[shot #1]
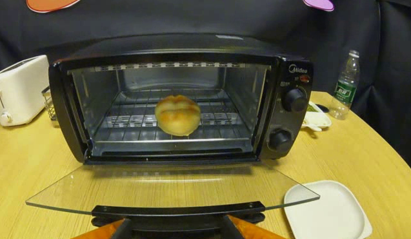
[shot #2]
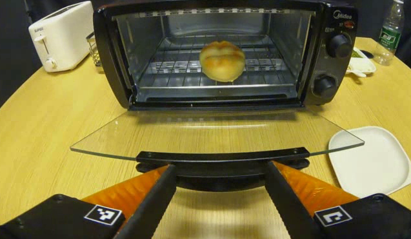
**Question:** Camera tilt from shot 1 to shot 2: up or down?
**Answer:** down

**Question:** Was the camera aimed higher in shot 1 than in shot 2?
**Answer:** yes

